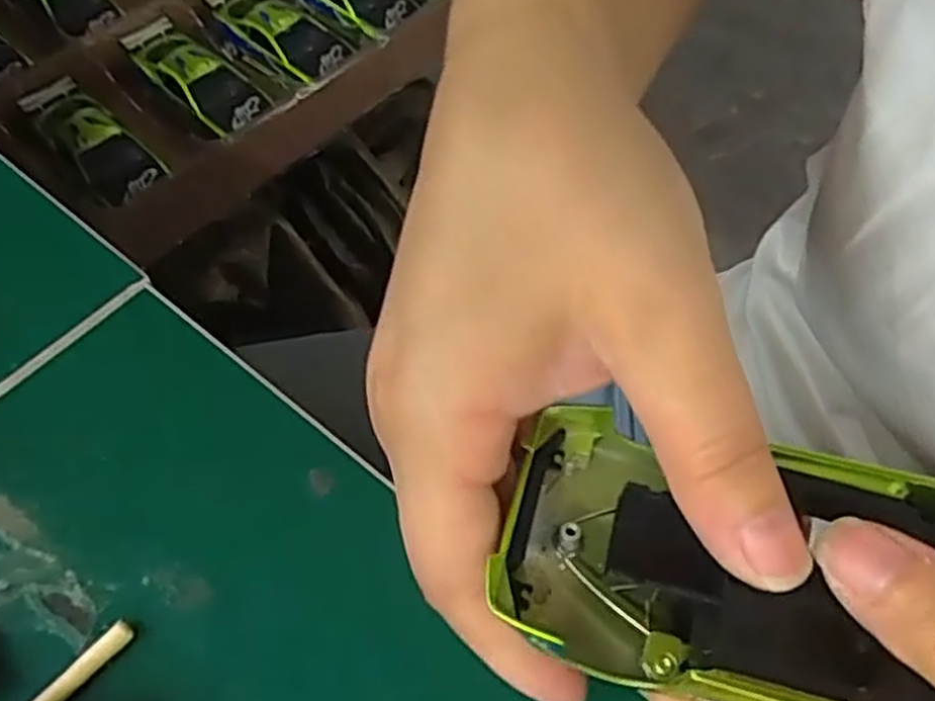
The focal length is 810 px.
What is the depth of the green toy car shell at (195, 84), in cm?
58.5
